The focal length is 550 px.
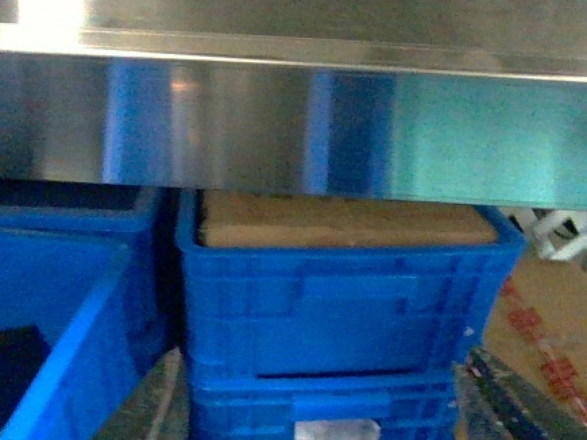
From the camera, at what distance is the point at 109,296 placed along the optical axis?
1.368 ft

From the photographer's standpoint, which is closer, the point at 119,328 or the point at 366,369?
the point at 119,328

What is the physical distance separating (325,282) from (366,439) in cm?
23.6

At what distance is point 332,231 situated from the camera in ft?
1.705

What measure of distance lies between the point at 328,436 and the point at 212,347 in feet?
0.601

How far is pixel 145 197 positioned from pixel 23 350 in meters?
0.181

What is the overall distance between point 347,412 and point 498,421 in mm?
514

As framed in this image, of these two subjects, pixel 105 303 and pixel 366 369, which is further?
pixel 366 369

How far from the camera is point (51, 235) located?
0.482m

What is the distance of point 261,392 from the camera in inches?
21.59

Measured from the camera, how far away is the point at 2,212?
0.500 metres

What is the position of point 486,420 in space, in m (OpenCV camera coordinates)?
(0.030, 0.031, 0.085)

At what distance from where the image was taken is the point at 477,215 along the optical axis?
572mm

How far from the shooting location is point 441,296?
1.745 ft

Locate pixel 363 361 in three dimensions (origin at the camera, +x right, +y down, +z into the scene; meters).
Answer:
(0.072, 0.146, 0.561)

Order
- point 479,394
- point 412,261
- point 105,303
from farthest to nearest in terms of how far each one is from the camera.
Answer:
point 412,261, point 105,303, point 479,394

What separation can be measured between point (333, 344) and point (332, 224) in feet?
0.397

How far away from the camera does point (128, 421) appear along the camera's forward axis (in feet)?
0.254

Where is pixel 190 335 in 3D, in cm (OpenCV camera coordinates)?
(-10.2, 11.5, 53.5)

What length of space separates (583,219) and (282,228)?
794mm

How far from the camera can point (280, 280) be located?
1.619 feet

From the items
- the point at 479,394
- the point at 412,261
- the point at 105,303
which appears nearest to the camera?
the point at 479,394
